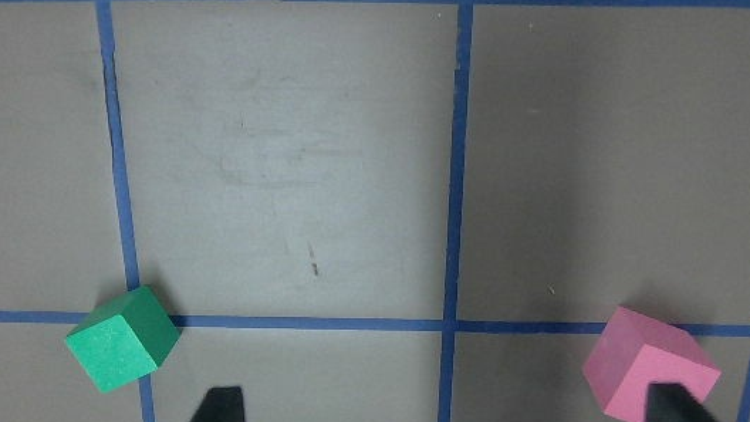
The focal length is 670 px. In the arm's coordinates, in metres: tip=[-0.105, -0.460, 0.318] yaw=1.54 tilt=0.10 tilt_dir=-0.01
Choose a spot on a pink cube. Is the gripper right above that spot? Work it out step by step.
Pink cube: at (638, 351)
Going straight down, the gripper lands at: (421, 151)
Gap right in the picture: about 0.144 m
Gap up in the picture: about -0.129 m
Picture right, in the arm's axes = (cos(yaw), sin(yaw)) = (cos(1.54), sin(1.54)) = (0.031, 1.000)
Picture up, in the arm's axes = (-sin(yaw), cos(yaw)) = (-1.000, 0.031)
Move = gap right * picture right + gap up * picture up = 0.144 * (0.031, 1.000) + (-0.129) * (-1.000, 0.031) = (0.133, 0.140) m
New position = tip + move = (-0.105, -0.460) + (0.133, 0.140) = (0.028, -0.320) m
Length of the move = sqrt(0.133^2 + 0.140^2) = 0.193 m
Lined up (within 0.02 m)? 0.193 >= 0.02, so no
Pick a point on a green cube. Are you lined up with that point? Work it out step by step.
Green cube: at (124, 340)
Going straight down, the gripper lands at: (421, 151)
Gap right in the picture: about -0.205 m
Gap up in the picture: about -0.117 m
Picture right, in the arm's axes = (cos(yaw), sin(yaw)) = (cos(1.54), sin(1.54)) = (0.031, 1.000)
Picture up, in the arm's axes = (-sin(yaw), cos(yaw)) = (-1.000, 0.031)
Move = gap right * picture right + gap up * picture up = -0.205 * (0.031, 1.000) + (-0.117) * (-1.000, 0.031) = (0.111, -0.209) m
New position = tip + move = (-0.105, -0.460) + (0.111, -0.209) = (0.006, -0.669) m
Length of the move = sqrt(0.111^2 + (-0.209)^2) = 0.237 m
Lined up (within 0.02 m)? 0.237 >= 0.02, so no
